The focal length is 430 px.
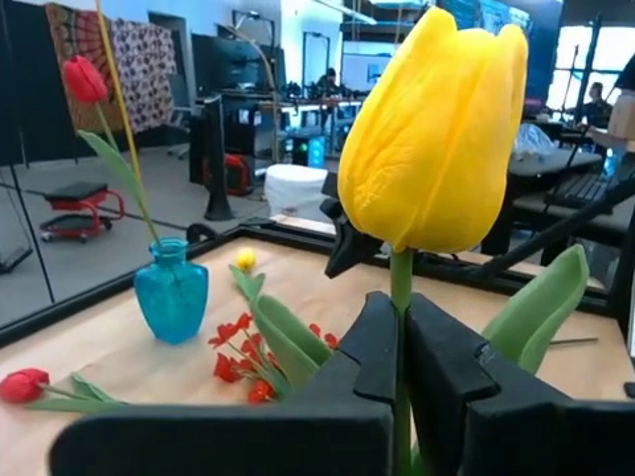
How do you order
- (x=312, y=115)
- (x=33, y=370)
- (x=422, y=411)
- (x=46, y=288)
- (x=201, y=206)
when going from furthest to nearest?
1. (x=312, y=115)
2. (x=201, y=206)
3. (x=46, y=288)
4. (x=33, y=370)
5. (x=422, y=411)

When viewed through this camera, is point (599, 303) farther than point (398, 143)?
Yes

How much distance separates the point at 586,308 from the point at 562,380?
0.785ft

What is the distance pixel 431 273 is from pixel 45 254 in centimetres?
325.6

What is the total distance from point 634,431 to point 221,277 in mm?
746

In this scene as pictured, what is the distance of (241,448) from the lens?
0.036 m

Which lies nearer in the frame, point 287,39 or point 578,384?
point 578,384

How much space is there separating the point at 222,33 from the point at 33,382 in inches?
237.57

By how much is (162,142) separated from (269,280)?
625.8 centimetres

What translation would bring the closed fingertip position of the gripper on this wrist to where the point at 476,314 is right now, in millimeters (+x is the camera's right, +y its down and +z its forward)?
(241, 104, 570)

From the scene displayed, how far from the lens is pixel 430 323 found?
82mm

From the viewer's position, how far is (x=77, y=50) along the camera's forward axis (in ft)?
13.761

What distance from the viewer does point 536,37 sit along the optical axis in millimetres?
1517

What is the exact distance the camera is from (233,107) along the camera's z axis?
5.169 m

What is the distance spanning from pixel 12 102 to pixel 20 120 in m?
0.165

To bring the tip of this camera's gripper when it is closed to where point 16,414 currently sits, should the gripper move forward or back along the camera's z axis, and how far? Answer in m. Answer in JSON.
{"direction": "forward", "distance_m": 0.331}

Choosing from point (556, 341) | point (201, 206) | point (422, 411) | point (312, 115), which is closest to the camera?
point (422, 411)

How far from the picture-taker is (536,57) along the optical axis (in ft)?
5.100

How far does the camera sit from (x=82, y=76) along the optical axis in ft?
1.612

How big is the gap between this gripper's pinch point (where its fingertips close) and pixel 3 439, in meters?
0.460

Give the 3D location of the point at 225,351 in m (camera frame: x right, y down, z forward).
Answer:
(-0.115, 0.143, 0.552)

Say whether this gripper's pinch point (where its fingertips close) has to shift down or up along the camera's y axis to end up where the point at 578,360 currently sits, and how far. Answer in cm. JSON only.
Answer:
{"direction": "down", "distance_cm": 15.1}

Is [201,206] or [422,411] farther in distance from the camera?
[201,206]

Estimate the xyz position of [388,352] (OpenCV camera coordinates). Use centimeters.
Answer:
(1.2, 1.9, 7.1)

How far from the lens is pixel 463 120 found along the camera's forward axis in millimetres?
86

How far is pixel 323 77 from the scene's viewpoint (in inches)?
220.84

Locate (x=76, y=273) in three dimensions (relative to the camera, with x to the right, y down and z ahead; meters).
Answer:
(-1.591, 0.233, 2.964)
